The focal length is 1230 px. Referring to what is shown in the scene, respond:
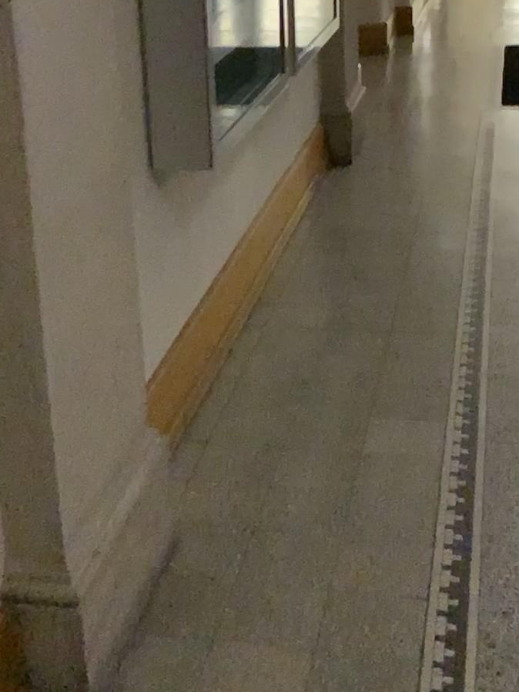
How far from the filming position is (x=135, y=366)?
2.81 meters

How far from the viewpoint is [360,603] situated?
2.57m

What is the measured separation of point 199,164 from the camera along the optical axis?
10.4 ft

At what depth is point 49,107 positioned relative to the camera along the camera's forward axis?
80.4 inches

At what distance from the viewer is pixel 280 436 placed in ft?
10.7

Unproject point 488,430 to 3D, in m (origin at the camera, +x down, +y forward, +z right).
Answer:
(0.21, 3.23, 0.59)

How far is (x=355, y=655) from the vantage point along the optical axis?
2.41 metres

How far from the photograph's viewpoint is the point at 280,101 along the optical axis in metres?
4.41

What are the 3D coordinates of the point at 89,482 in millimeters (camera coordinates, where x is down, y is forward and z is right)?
(253, 2334, -318)

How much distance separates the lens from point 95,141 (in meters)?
2.25

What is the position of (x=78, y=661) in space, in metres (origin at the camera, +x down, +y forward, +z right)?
(0.56, 2.25, -0.32)

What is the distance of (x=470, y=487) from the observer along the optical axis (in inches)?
117
